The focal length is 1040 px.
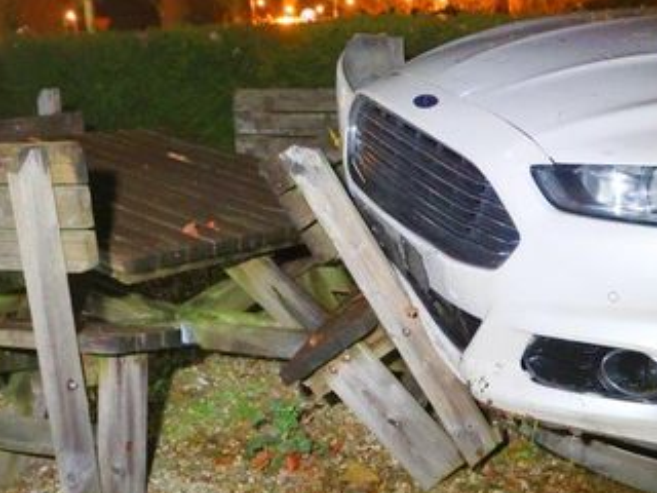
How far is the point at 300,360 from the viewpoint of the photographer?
12.0 feet

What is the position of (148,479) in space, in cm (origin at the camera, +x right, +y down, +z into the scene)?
(-64, 85, 398)

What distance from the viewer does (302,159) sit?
3.53m

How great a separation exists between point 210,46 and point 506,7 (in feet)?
79.6

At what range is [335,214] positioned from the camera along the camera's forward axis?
3.47 meters

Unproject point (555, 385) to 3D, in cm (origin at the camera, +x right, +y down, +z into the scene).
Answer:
(62, 38, 280)

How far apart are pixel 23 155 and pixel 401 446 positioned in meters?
1.54

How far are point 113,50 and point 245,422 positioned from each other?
4.95 meters

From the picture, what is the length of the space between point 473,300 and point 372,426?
868 millimetres

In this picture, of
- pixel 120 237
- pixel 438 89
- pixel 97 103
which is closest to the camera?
pixel 438 89

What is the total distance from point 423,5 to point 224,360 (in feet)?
112

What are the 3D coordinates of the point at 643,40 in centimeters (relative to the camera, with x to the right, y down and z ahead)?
(109, -72, 351)

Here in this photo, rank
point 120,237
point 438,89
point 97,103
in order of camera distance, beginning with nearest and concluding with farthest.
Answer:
point 438,89 < point 120,237 < point 97,103

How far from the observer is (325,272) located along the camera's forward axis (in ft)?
16.3

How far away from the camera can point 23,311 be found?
196 inches

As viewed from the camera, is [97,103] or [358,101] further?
[97,103]

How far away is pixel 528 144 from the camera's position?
278cm

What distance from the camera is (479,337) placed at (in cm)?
292

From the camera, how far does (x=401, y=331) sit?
3.50 m

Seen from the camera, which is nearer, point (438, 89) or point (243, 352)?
point (438, 89)

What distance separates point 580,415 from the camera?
2762mm

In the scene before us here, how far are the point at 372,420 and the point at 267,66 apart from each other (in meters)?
4.35
